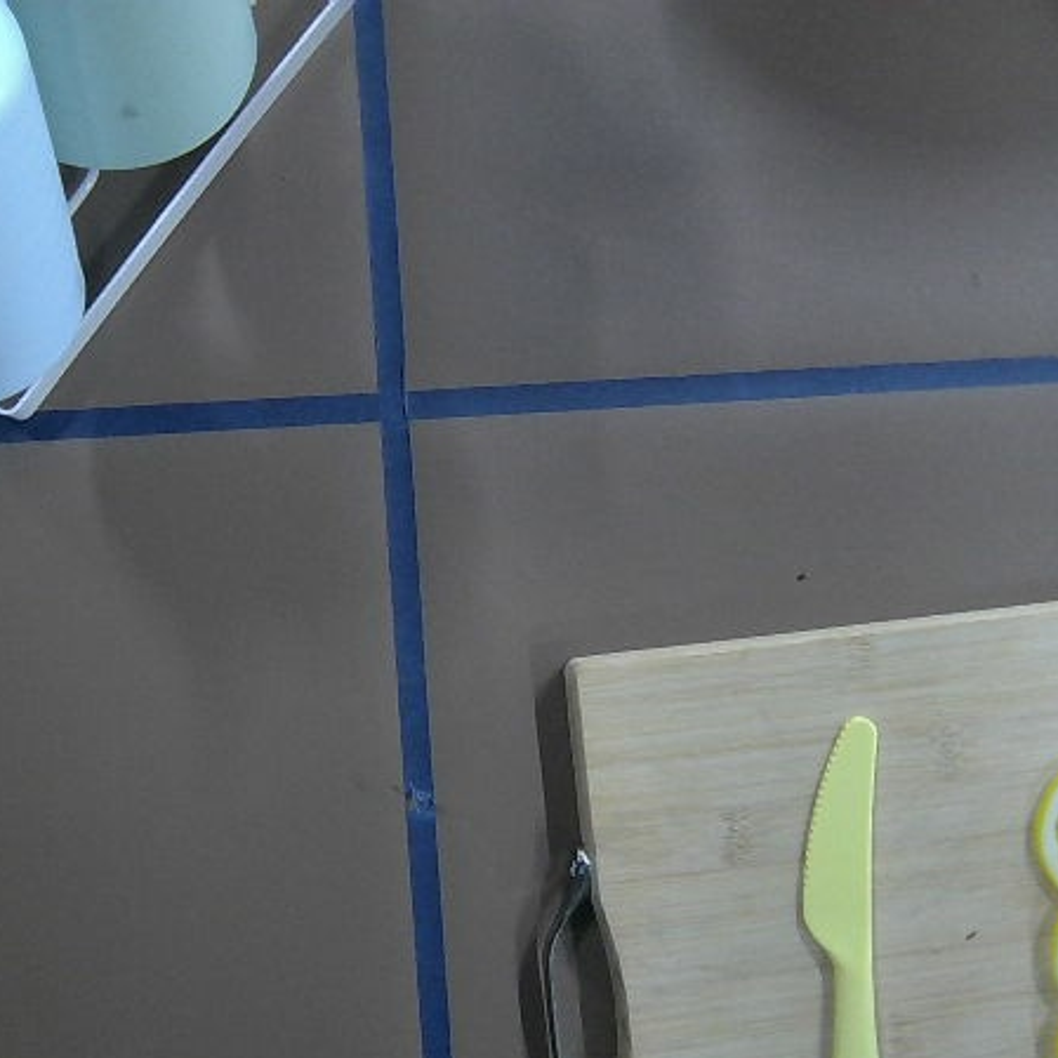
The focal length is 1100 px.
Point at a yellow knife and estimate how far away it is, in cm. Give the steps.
Position in the image: (849, 920)
Edge pixels: (802, 925), (873, 923)
Span in the image = √((873 - 802)² + (925 - 923)²) = 71 px
Actual span ≈ 2.4 cm
Distance from the camera = focal length × actual span / span in the image = 1100 × 2.4 / 71 = 37.2 cm
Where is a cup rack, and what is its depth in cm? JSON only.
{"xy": [180, 208], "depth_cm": 36.4}
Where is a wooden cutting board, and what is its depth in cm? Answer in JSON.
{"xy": [719, 778], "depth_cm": 36.4}
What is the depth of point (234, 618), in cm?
36.8
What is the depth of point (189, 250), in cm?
36.7
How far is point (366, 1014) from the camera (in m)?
0.370
